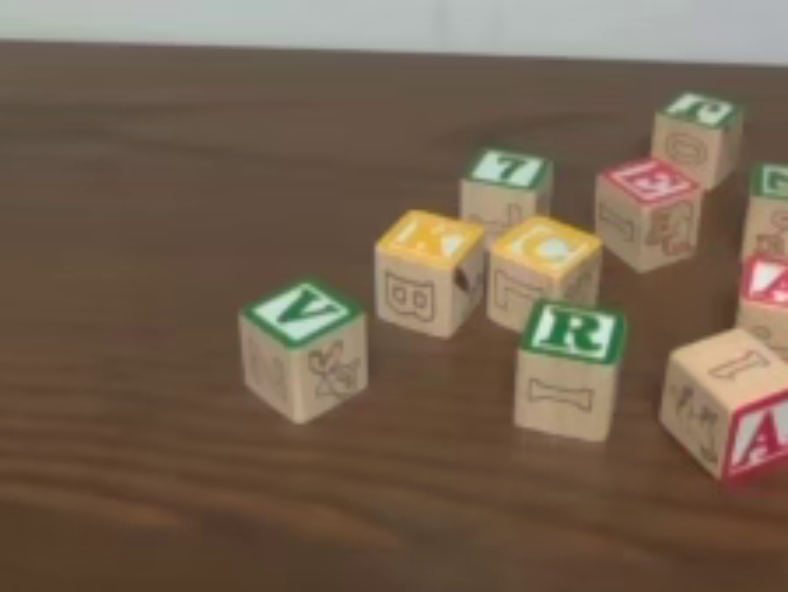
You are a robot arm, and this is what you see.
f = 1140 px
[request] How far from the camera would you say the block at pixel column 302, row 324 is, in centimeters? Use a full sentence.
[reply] The distance between the lens and the block at pixel column 302, row 324 is 36.0 centimeters.
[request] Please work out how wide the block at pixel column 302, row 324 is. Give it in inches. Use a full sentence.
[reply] To grasp the block at pixel column 302, row 324, the gripper must open about 1.6 inches.
